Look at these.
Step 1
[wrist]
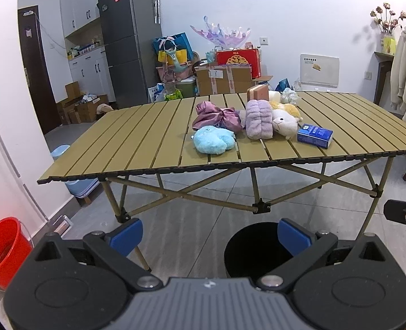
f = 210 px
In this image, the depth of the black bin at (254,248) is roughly 0.59 meters.
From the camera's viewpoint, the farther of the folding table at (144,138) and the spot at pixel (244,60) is the spot at pixel (244,60).
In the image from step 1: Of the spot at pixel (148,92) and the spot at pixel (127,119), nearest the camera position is the spot at pixel (127,119).
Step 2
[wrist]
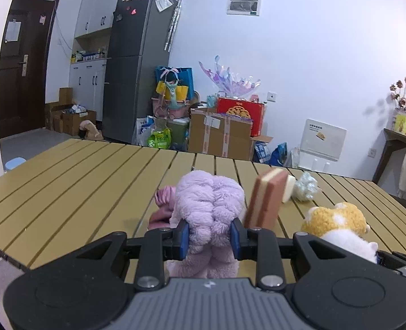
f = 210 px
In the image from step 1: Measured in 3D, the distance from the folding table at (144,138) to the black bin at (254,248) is 0.46 meters.
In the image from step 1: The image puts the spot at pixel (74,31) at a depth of 2.36 meters.
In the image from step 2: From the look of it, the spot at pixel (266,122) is 2.07 meters from the camera.
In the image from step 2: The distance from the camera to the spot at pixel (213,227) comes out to 0.13 meters.
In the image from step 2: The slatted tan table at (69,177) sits 0.42 meters from the camera.
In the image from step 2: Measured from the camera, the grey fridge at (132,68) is 1.92 meters away.
